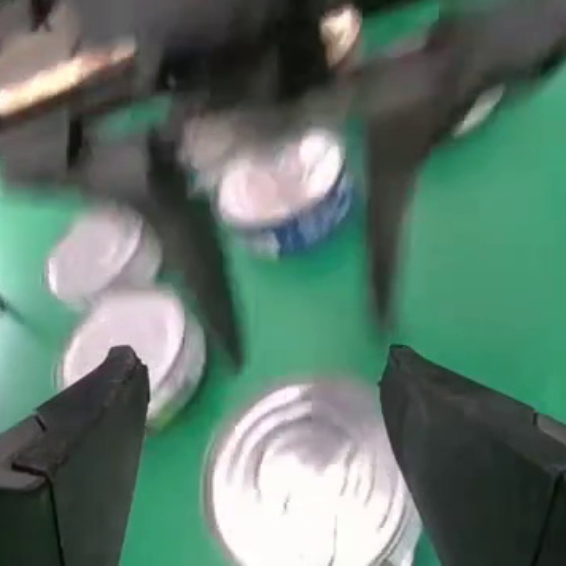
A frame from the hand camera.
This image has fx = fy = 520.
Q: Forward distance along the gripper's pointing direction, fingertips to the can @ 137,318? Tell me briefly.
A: Approx. 17.2 centimeters.
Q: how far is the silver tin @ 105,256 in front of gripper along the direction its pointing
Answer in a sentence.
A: The silver tin @ 105,256 is 23.3 centimeters ahead.
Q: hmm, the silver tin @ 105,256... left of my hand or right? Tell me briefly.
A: Left, I think.
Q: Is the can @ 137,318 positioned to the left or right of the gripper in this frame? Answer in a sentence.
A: I'd say left.
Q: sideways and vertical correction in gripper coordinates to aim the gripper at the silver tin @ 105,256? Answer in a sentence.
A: Move 8.4 centimeters to the left and 4.5 centimeters down.
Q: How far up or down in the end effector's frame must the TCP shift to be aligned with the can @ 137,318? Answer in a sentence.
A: In the gripper's frame, the vertical correction needed to align with the can @ 137,318 is 6.3 centimeters down.
